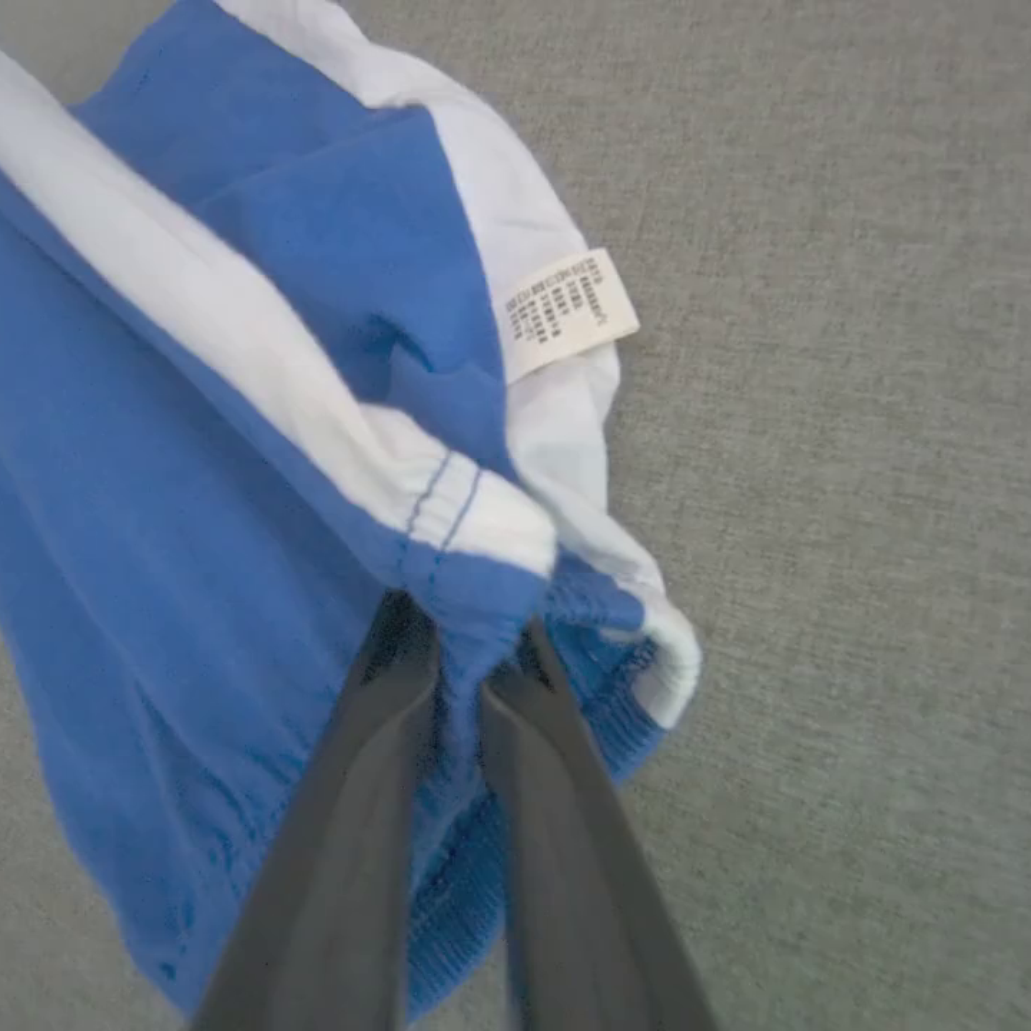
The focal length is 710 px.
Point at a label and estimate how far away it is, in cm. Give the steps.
Position in the image: (569, 312)
Endpoints: (501, 338), (621, 284)
Size in pixels = √((621 − 501)² + (338 − 284)²) = 132 px
True size ≈ 2.7 cm
Distance from the camera = focal length × true size ÷ size in pixels = 710 × 2.7 ÷ 132 = 14.5 cm
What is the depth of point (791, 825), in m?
0.119
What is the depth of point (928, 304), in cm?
12.6
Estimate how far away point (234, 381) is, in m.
0.100
